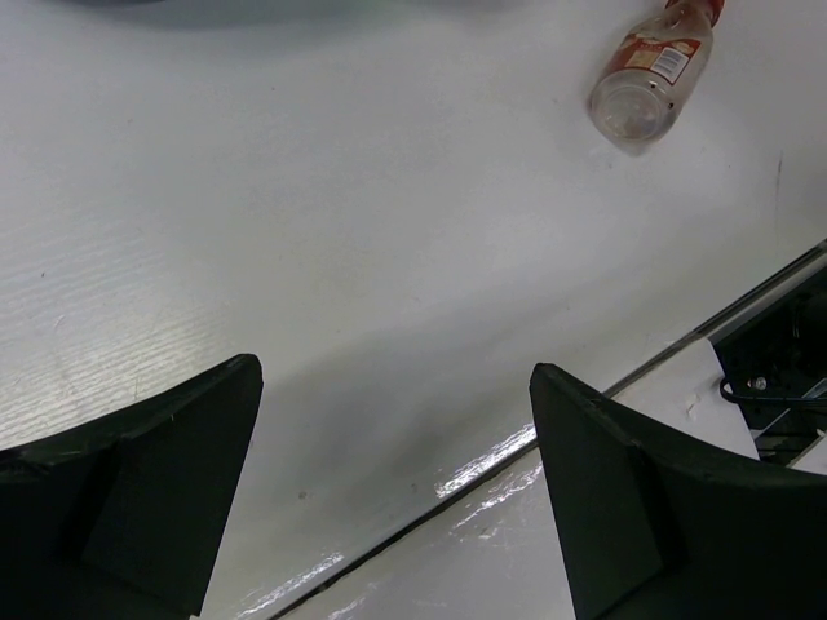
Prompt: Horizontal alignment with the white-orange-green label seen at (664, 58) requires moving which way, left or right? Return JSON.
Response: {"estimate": "right"}

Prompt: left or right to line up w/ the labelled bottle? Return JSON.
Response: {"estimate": "right"}

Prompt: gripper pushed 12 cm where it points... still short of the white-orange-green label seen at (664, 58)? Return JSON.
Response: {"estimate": true}

